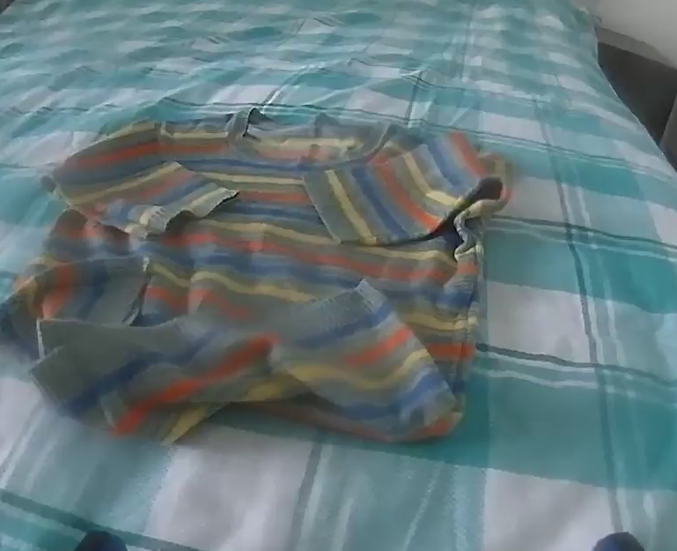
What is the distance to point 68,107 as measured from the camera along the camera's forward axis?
2.261 ft

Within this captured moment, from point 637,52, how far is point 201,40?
51.31 inches

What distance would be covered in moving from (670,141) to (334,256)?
6.620 ft

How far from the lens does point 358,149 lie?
542 mm

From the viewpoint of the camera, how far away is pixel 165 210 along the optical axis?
45.1 centimetres

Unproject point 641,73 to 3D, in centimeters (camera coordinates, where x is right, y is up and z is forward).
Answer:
(93.4, 68.4, 143.7)

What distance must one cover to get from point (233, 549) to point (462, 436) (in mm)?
142

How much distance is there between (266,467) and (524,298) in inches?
9.13

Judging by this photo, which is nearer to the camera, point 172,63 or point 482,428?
point 482,428

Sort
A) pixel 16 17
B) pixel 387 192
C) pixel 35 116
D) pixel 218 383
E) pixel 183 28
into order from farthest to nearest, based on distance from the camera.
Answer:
1. pixel 16 17
2. pixel 183 28
3. pixel 35 116
4. pixel 387 192
5. pixel 218 383

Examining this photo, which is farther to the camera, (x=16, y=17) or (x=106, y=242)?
(x=16, y=17)

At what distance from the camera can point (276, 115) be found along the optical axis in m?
0.612

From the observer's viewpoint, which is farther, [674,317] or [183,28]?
[183,28]

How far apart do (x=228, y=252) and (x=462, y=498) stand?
0.255 meters

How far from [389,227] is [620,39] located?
5.334ft

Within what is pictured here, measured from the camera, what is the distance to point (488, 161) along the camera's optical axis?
1.651 feet

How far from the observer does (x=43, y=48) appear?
42.20 inches

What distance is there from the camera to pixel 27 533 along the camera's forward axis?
0.746ft

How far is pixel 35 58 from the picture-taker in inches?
38.72

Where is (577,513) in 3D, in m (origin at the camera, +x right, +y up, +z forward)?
(0.132, -0.125, 0.253)

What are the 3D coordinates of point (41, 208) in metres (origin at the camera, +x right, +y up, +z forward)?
(-0.294, 0.078, 0.480)

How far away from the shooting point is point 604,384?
0.326 m

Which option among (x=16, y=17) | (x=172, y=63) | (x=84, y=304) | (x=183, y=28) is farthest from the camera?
(x=16, y=17)
